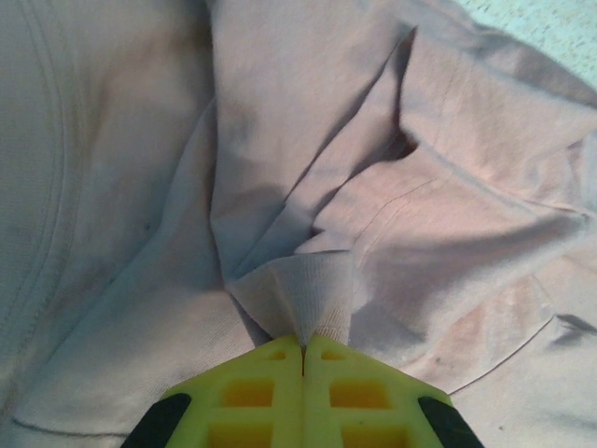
[INFO] point column 314, row 77 camera range (centimetres): 14
[INFO] front-most of point column 264, row 211, point column 455, row 259: point column 264, row 211
[INFO] viewer distance to point column 357, row 214 (centimetres): 14
[INFO] measured depth of point column 459, row 72 (centimetres): 14
[INFO] real distance point column 459, row 72 to point column 136, row 151 (centimetres): 13
[INFO] point column 375, row 68 depth from viewpoint (centimetres): 15
[INFO] point column 136, row 151 distance from viewpoint (centimetres): 13
